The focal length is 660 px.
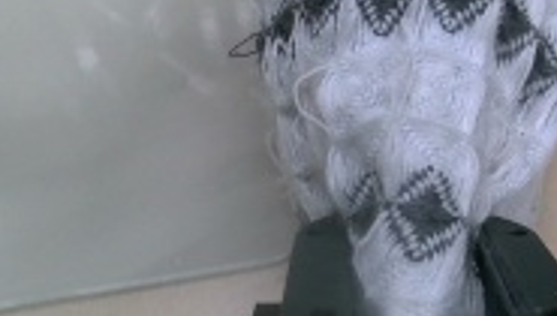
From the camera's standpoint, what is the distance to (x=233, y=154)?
0.138m

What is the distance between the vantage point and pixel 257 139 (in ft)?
0.458

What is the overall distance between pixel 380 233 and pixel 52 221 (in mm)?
75

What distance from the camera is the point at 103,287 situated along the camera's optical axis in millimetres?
126

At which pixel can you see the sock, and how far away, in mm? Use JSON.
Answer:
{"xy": [416, 49], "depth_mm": 89}

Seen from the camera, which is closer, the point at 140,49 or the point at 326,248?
the point at 326,248

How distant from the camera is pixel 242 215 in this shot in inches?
5.18

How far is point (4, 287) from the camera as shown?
126 millimetres

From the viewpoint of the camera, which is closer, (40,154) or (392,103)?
(392,103)

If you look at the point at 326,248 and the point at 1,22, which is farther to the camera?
the point at 1,22

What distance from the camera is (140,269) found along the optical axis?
5.00 inches

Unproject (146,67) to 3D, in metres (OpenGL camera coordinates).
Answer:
(-0.028, 0.019, -0.149)

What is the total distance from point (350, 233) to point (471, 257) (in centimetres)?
1.7

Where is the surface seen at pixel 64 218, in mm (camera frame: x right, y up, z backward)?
(-41, -12, -132)

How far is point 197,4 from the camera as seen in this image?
0.157 meters

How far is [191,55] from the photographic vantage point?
0.150 metres

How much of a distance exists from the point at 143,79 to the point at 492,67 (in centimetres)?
8.1

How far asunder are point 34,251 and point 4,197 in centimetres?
1.4
